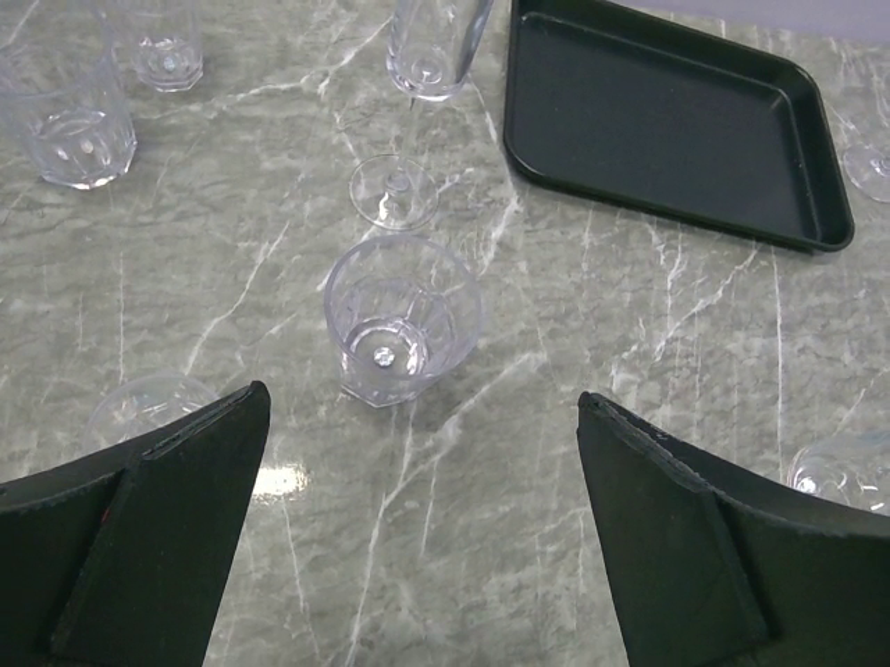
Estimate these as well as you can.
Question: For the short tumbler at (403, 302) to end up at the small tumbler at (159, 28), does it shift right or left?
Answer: left

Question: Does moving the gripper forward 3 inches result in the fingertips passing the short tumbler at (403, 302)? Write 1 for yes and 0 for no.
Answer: 0

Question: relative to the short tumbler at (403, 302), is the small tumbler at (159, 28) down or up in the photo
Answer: up

